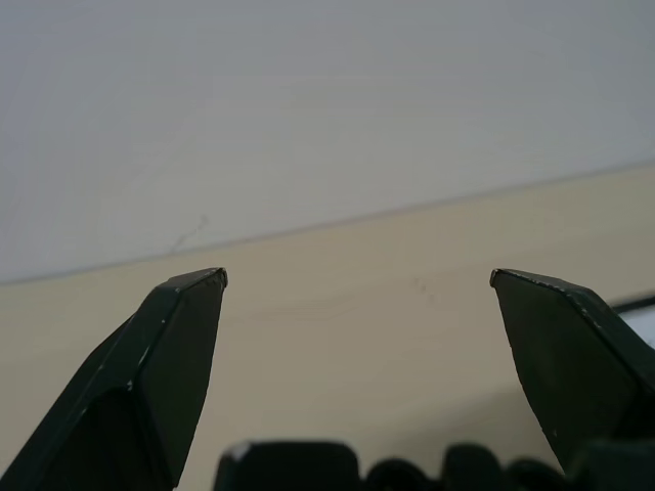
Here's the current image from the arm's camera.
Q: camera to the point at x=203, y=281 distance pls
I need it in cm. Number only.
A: 8.7
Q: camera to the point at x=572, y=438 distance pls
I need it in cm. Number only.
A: 7.1
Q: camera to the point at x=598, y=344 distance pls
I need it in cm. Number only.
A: 6.6
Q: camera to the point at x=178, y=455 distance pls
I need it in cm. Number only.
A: 7.0
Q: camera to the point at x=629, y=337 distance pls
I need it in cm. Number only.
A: 6.5
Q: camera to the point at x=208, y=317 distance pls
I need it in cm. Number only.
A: 8.9
